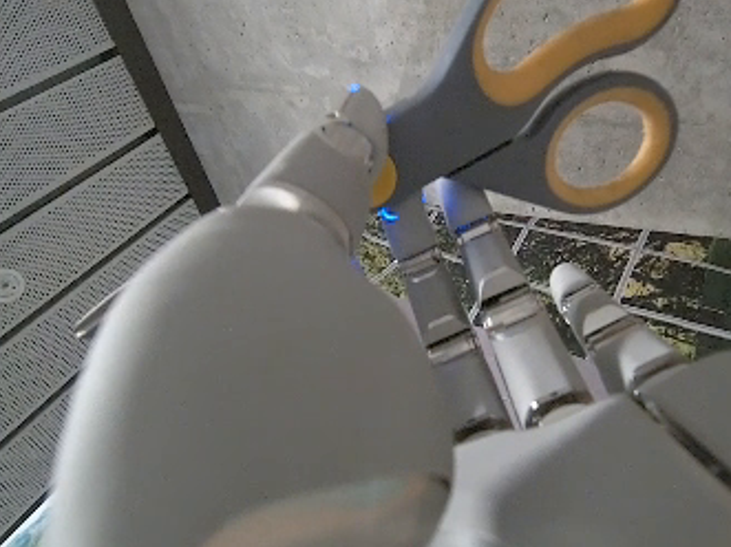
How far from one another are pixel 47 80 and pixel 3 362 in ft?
2.045

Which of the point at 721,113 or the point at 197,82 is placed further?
the point at 197,82

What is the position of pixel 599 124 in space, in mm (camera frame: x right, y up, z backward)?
(417, 241, -844)

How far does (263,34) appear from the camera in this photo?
45.69 inches

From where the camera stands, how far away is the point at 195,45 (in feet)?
4.259

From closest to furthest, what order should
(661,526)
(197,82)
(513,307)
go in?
(661,526), (513,307), (197,82)

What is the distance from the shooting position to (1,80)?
1185 mm

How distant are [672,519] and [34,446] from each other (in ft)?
5.314

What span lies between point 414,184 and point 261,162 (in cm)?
135.5

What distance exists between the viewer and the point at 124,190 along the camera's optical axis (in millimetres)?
1436

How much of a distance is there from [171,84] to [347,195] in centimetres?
151.7

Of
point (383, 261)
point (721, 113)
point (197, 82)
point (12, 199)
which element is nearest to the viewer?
point (721, 113)

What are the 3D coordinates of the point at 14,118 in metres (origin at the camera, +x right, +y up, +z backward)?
(-0.775, 0.314, -1.212)

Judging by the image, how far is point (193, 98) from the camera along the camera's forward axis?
56.36 inches

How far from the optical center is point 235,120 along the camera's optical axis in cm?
138.9

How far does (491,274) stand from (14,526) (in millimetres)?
1634

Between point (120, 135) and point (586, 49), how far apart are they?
1.477 metres

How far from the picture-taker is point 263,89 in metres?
1.262

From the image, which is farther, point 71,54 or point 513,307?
point 71,54

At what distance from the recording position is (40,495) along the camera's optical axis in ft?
4.516

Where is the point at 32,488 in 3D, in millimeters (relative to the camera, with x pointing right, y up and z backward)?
(-865, -525, -1358)

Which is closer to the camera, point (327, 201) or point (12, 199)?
point (327, 201)

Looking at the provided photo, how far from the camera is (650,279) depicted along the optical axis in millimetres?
762
